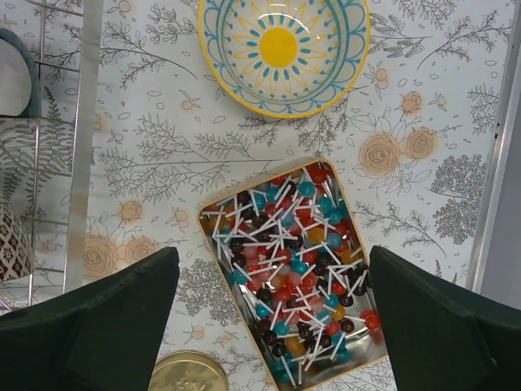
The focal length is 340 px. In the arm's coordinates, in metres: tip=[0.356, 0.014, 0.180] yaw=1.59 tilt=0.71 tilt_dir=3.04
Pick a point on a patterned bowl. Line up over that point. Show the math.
Patterned bowl: pixel (283, 51)
Spot straight below the gripper: (258, 203)
Error right in the image ≈ 0.022 m
Error up in the image ≈ 0.128 m
Image right, in the arm's axes = (cos(yaw), sin(yaw)) = (cos(1.59), sin(1.59)) = (-0.019, 1.000)
Image up, in the arm's axes = (-sin(yaw), cos(yaw)) = (-1.000, -0.019)
Move = error right · image right + error up · image up = 0.022 · (-0.019, 1.000) + 0.128 · (-1.000, -0.019) = (-0.128, 0.020) m
Target = tip + move = (0.356, 0.014) + (-0.128, 0.020) = (0.228, 0.034) m
Length of the move = √((-0.128)² + 0.020²) = 0.130 m
Lined up to begin with (within 0.02 m)? 0.130 ≥ 0.02, so no
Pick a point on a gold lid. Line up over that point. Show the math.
Gold lid: pixel (186, 388)
Spot straight below the gripper: (258, 203)
Error right in the image ≈ -0.074 m
Error up in the image ≈ -0.185 m
Image right, in the arm's axes = (cos(yaw), sin(yaw)) = (cos(1.59), sin(1.59)) = (-0.019, 1.000)
Image up, in the arm's axes = (-sin(yaw), cos(yaw)) = (-1.000, -0.019)
Move = error right · image right + error up · image up = -0.074 · (-0.019, 1.000) + (-0.185) · (-1.000, -0.019) = (0.186, -0.070) m
Target = tip + move = (0.356, 0.014) + (0.186, -0.070) = (0.542, -0.056) m
Length of the move = √(0.186² + (-0.070)²) = 0.199 m
Lined up to begin with (within 0.02 m)? 0.199 ≥ 0.02, so no
